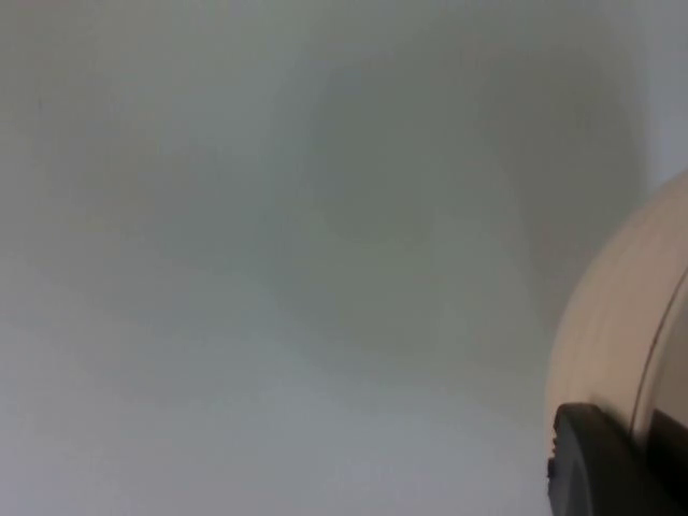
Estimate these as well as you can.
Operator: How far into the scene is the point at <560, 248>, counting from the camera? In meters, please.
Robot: 0.246 m
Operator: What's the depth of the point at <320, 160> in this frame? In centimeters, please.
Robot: 22.0 cm
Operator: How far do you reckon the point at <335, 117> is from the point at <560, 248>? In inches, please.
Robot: 3.8 in
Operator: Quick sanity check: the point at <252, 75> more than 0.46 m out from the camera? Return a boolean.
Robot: false
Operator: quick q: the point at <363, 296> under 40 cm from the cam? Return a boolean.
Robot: true
